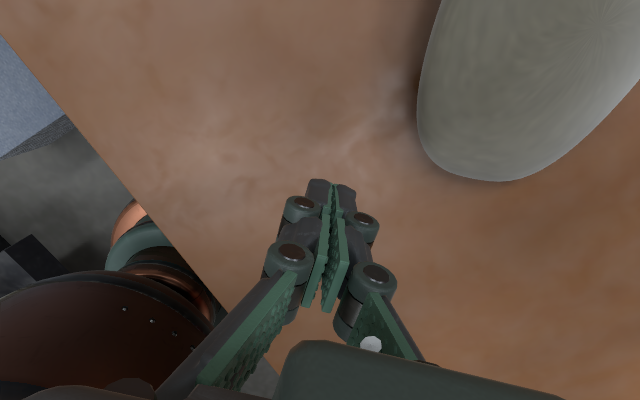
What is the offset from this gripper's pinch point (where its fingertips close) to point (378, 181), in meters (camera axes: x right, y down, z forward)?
(0.045, -0.024, 0.105)

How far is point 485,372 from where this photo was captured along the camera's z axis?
0.36 m

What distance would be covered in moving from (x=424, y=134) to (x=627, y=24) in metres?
0.12

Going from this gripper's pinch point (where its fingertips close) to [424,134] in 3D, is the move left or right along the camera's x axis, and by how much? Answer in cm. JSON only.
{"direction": "right", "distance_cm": 6.7}

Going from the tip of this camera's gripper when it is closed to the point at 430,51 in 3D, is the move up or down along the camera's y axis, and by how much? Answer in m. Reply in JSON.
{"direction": "up", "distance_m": 0.097}

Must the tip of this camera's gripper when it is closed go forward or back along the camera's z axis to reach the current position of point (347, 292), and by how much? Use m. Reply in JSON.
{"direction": "back", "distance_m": 0.057}

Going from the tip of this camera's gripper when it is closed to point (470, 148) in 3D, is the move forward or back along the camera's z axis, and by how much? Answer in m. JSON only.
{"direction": "forward", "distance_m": 0.056}

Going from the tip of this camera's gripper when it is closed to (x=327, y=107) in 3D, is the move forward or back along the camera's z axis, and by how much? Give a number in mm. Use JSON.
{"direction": "forward", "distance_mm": 82}

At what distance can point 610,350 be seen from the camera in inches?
13.49

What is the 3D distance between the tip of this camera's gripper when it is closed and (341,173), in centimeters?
10.8

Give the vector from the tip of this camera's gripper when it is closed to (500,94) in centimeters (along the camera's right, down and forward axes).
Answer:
(10.5, -7.2, 3.0)

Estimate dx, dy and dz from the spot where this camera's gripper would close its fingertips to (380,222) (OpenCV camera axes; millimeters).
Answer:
(49, 11, 120)

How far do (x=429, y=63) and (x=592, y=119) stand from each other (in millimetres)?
117

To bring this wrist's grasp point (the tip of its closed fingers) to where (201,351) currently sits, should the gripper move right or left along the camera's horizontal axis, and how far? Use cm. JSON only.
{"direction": "left", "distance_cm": 3.1}

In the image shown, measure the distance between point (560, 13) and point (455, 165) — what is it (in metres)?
0.10

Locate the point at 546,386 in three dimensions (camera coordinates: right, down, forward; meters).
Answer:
(0.246, 0.202, 0.366)

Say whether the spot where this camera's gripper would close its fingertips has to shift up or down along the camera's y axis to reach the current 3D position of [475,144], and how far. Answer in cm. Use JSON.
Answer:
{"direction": "up", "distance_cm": 4.6}

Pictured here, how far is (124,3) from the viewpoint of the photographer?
231mm

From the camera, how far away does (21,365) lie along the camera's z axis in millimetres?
288

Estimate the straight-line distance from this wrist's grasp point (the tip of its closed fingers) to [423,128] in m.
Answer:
0.10
